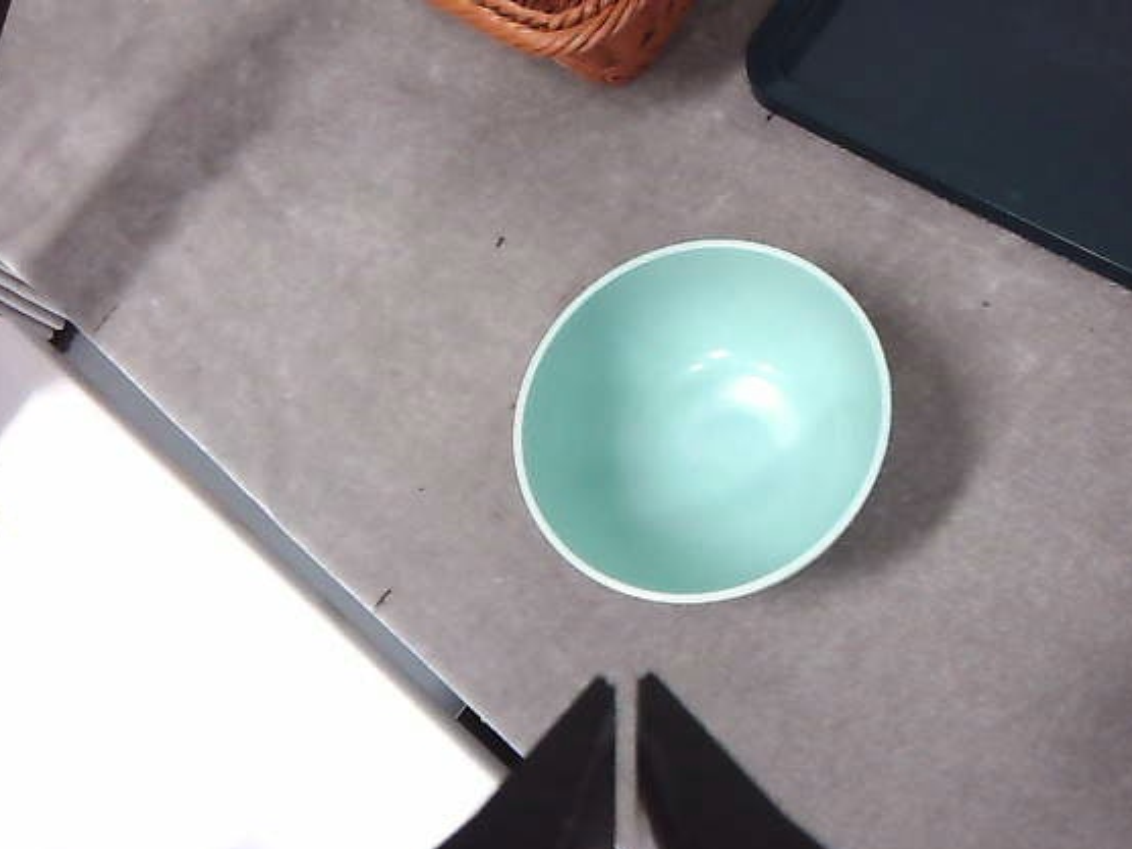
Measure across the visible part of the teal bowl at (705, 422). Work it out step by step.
Real span ≈ 11.9 cm
Opposite edges: (514, 422), (890, 422)
Span in the image = 890 - 514 = 376 px
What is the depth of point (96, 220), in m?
0.476
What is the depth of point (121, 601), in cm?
40.2
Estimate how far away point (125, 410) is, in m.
0.437
